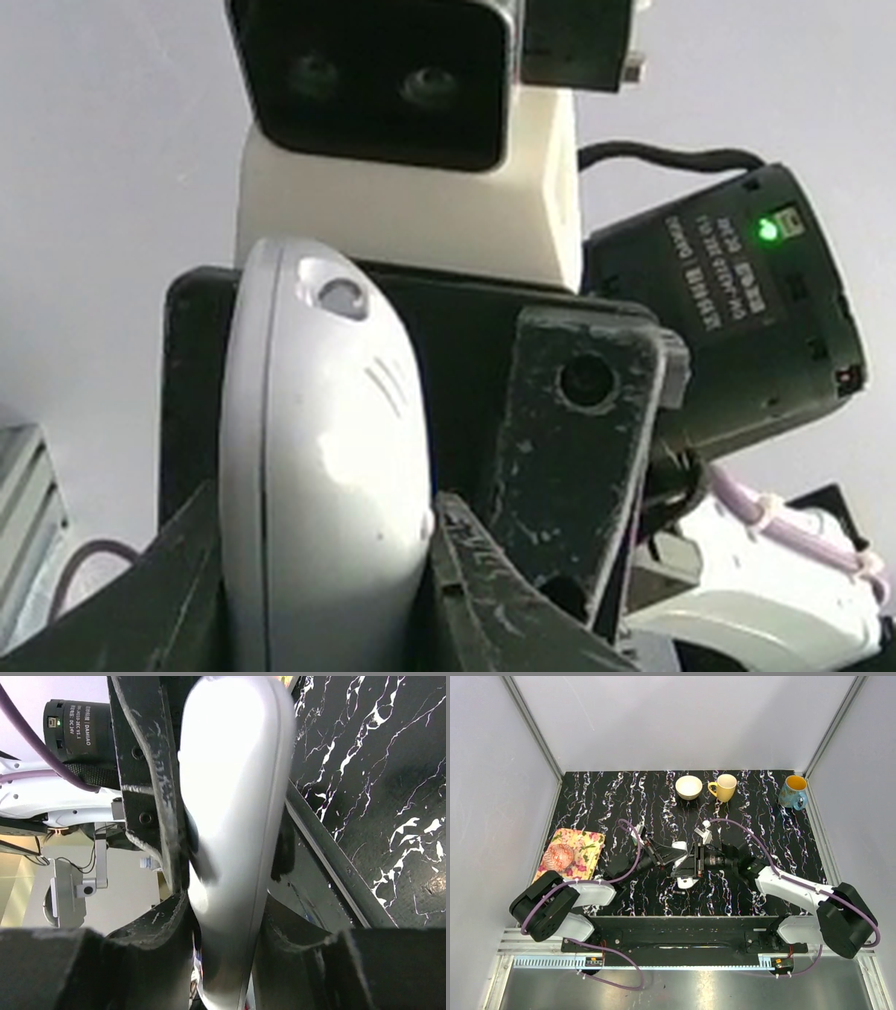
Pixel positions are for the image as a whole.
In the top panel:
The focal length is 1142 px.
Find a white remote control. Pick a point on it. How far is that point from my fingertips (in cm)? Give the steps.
Where the fingertips would meet: pixel (328, 512), depth ≈ 14.9 cm
White remote control: pixel (317, 615), depth ≈ 10.5 cm
Forward = object depth - fingertip depth = 10.5 - 14.9 = -4.4 cm
Right of the fingertips ≈ 0.0 cm
Down from the fingertips ≈ 0.4 cm
Distance = sqrt(forward^2 + right^2 + down^2) = sqrt((-4.4)^2 + 0.0^2 + 0.4^2) = 4.4 cm
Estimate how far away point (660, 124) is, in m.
0.732
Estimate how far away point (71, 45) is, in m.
0.695
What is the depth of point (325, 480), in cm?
10.2
